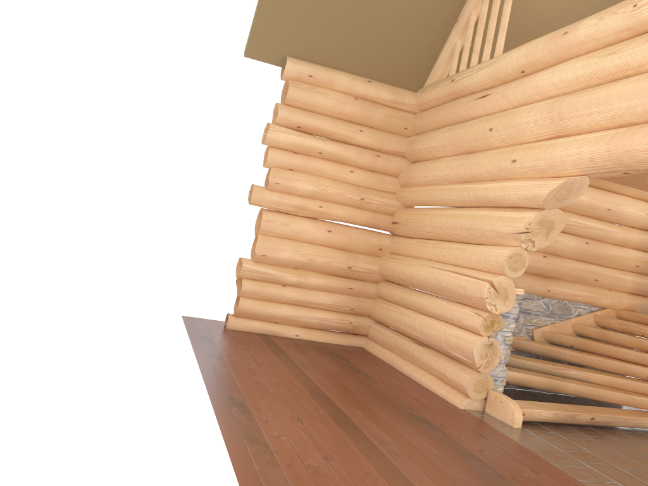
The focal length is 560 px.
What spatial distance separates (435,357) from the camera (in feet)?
24.4

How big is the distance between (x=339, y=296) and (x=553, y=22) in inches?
219

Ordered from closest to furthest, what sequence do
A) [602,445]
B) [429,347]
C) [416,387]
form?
1. [602,445]
2. [416,387]
3. [429,347]

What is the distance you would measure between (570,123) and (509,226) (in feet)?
4.35

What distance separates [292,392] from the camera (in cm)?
590

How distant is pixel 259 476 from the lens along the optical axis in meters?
3.74

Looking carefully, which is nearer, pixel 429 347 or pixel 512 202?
pixel 512 202

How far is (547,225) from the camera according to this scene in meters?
6.27

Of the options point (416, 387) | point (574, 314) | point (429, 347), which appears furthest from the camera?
point (574, 314)

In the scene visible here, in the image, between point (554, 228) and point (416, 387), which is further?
point (416, 387)

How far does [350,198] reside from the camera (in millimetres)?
9188

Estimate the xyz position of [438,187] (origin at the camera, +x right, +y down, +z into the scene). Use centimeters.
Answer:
(168, -81, 820)

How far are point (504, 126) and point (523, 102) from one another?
1.15ft

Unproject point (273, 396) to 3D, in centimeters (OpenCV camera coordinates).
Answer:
(-51, 154, 564)

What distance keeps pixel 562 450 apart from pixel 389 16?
21.1 feet

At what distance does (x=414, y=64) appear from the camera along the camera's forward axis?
9.14 metres

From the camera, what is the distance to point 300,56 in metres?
8.83

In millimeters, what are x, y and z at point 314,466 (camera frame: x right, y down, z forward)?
(-67, 1626, 4090)

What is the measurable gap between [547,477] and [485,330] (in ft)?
6.68

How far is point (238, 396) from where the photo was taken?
5.42 meters

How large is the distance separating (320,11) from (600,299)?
6.09 meters

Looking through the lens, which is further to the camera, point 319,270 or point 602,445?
point 319,270

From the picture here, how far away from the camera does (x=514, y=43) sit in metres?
9.09
